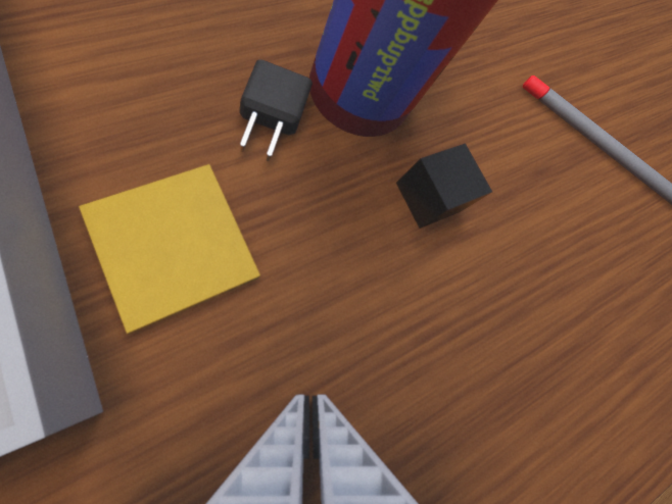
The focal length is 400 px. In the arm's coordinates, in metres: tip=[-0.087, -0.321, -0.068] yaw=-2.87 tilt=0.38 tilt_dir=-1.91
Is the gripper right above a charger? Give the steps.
Charger: pixel (274, 100)
Going straight down, the gripper lands at: (308, 402)
Gap right in the image ≈ -0.018 m
Gap up in the image ≈ 0.132 m
Image right, in the arm's axes = (cos(yaw), sin(yaw)) = (cos(-2.87), sin(-2.87)) = (-0.963, -0.268)
Image up, in the arm's axes = (-sin(yaw), cos(yaw)) = (0.268, -0.963)
Move = gap right * image right + gap up * image up = -0.018 * (-0.963, -0.268) + 0.132 * (0.268, -0.963) = (0.053, -0.122) m
New position = tip + move = (-0.087, -0.321) + (0.053, -0.122) = (-0.034, -0.443) m
Length of the move = sqrt(0.053^2 + (-0.122)^2) = 0.133 m
Lined up (within 0.02 m)? 0.133 >= 0.02, so no
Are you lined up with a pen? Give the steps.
Pen: pixel (601, 138)
Going straight down, the gripper lands at: (308, 402)
Gap right in the image ≈ 0.177 m
Gap up in the image ≈ 0.141 m
Image right, in the arm's axes = (cos(yaw), sin(yaw)) = (cos(-2.87), sin(-2.87)) = (-0.963, -0.268)
Image up, in the arm's axes = (-sin(yaw), cos(yaw)) = (0.268, -0.963)
Move = gap right * image right + gap up * image up = 0.177 * (-0.963, -0.268) + 0.141 * (0.268, -0.963) = (-0.133, -0.183) m
New position = tip + move = (-0.087, -0.321) + (-0.133, -0.183) = (-0.220, -0.504) m
Length of the move = sqrt((-0.133)^2 + (-0.183)^2) = 0.226 m
Lined up (within 0.02 m)? 0.226 >= 0.02, so no
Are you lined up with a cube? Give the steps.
Cube: pixel (442, 185)
Going straight down, the gripper lands at: (308, 402)
Gap right in the image ≈ 0.056 m
Gap up in the image ≈ 0.090 m
Image right, in the arm's axes = (cos(yaw), sin(yaw)) = (cos(-2.87), sin(-2.87)) = (-0.963, -0.268)
Image up, in the arm's axes = (-sin(yaw), cos(yaw)) = (0.268, -0.963)
Move = gap right * image right + gap up * image up = 0.056 * (-0.963, -0.268) + 0.090 * (0.268, -0.963) = (-0.030, -0.102) m
New position = tip + move = (-0.087, -0.321) + (-0.030, -0.102) = (-0.117, -0.423) m
Length of the move = sqrt((-0.030)^2 + (-0.102)^2) = 0.106 m
Lined up (within 0.02 m)? 0.106 >= 0.02, so no
